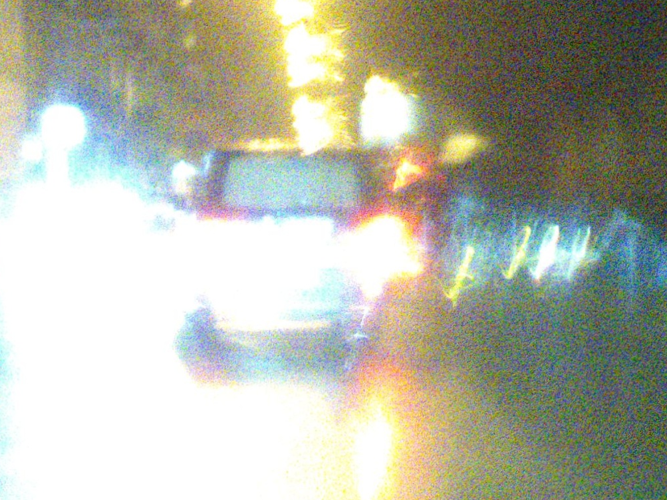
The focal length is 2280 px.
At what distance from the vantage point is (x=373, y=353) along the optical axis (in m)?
21.5

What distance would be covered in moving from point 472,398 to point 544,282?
55.4 feet

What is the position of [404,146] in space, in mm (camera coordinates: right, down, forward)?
(1124, -1634, 36147)

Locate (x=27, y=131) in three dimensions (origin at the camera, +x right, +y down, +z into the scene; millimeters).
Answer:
(-9505, -3642, 70679)

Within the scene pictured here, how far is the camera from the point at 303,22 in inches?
1417

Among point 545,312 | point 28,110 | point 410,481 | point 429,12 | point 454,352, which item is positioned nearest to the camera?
point 410,481

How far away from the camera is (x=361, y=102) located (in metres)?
36.1

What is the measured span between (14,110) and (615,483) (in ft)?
197

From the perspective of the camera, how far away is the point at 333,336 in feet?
70.6

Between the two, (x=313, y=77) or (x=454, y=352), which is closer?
(x=454, y=352)

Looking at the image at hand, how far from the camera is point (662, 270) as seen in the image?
2892cm

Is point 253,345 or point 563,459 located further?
point 253,345

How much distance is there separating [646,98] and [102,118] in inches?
915

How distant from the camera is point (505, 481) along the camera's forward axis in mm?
11907

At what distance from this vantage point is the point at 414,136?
3611 cm

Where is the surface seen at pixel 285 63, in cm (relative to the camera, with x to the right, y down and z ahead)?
(-75, -294, 3606)

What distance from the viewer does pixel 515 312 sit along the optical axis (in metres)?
27.7

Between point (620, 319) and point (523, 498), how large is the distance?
13791mm

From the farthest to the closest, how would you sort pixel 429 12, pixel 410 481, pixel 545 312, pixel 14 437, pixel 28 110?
pixel 28 110 > pixel 429 12 > pixel 545 312 > pixel 14 437 > pixel 410 481

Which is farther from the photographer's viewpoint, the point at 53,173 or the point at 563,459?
the point at 53,173

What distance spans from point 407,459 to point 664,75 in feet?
111

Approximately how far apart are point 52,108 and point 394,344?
50.4 metres

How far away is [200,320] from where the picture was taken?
2152 centimetres
